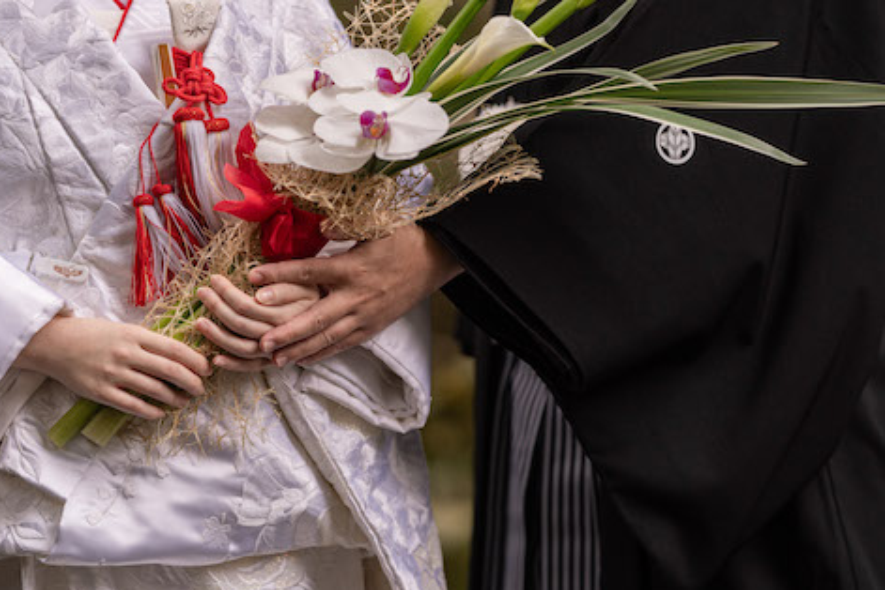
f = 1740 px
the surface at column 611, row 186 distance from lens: 1.53 metres
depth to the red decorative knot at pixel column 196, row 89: 1.45 metres
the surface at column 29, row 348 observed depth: 1.45 metres
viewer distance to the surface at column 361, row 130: 1.33 metres
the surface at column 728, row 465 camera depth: 1.53 metres
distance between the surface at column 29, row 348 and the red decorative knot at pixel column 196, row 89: 0.26 metres
